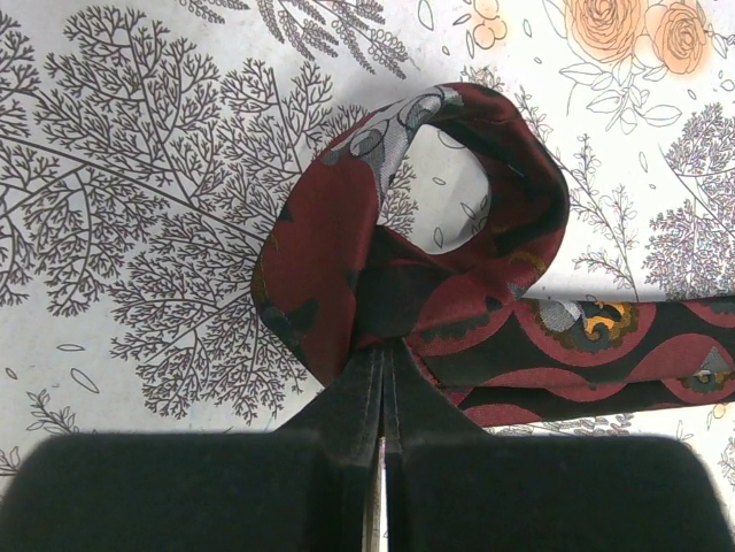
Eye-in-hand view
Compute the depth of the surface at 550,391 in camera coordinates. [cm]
~18 cm
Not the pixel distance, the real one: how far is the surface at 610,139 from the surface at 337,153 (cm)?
~11 cm
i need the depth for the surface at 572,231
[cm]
~18 cm
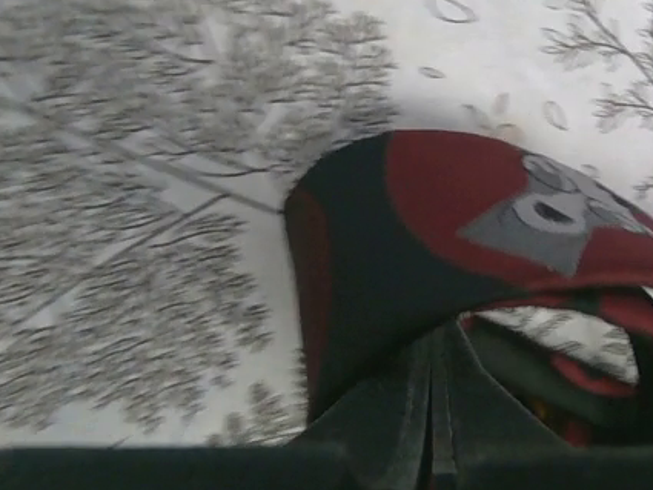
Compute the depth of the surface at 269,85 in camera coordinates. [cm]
~14 cm
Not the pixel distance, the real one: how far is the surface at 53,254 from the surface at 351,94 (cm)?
~6 cm
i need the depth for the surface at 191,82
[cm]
~13 cm
